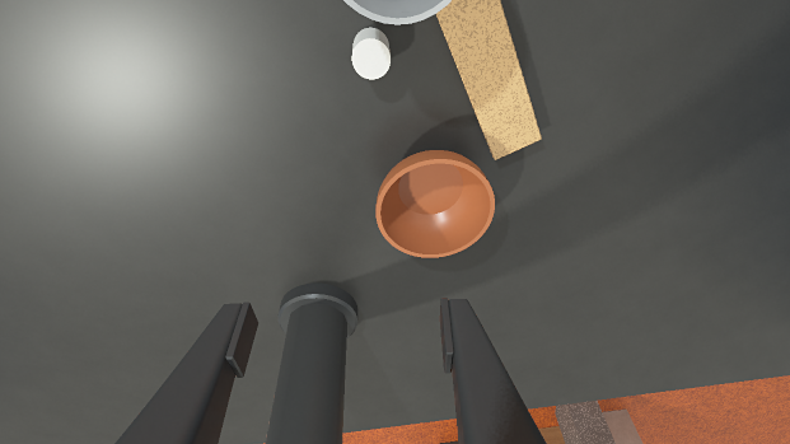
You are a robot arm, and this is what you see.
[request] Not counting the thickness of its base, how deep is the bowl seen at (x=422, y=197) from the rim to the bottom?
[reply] 3.9 centimeters
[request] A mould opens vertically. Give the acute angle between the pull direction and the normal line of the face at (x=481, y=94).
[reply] 0°
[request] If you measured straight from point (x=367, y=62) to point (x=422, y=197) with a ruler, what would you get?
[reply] 13.4 centimeters
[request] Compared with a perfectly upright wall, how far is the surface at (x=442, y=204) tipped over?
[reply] 89°
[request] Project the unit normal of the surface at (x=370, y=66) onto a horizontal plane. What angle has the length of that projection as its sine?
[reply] 0°
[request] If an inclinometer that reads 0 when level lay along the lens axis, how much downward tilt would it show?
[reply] 54°
